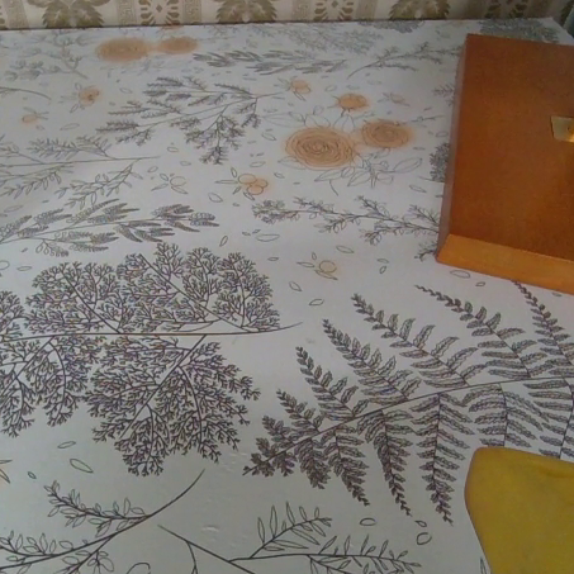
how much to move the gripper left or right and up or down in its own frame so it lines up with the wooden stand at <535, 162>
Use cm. The gripper should go 16.2 cm right and 2.5 cm up.
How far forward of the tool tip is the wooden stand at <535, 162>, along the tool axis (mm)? 180 mm forward.
